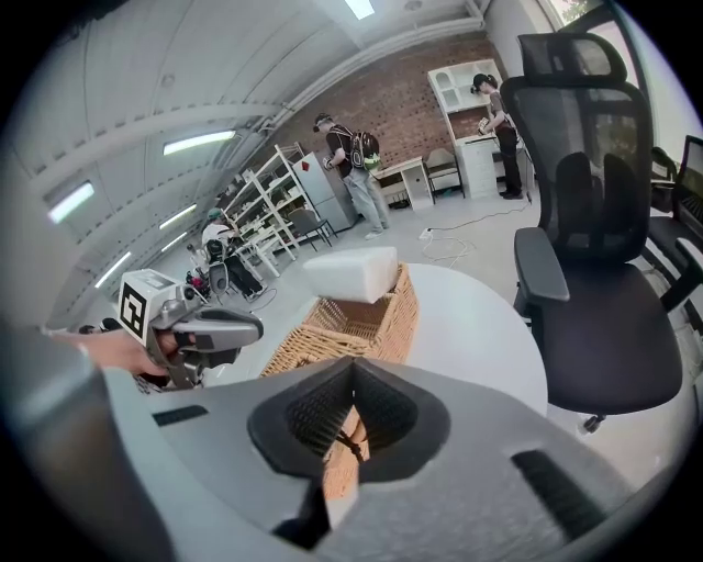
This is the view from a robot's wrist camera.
the box at (352, 319) depth	0.3 metres
lens-to-white block at (352, 273) distance	0.2 metres
nearer the camera, the spot at pixel (468, 146) or the spot at pixel (301, 164)	The spot at pixel (468, 146)
range the white block at (352, 273) to the spot at pixel (468, 146)	2.6 metres
the spot at pixel (386, 168) depth (from camera)	2.5 metres
the spot at pixel (267, 343) depth	1.5 metres
the spot at pixel (316, 224) vs the spot at pixel (453, 308) nearer	The spot at pixel (453, 308)
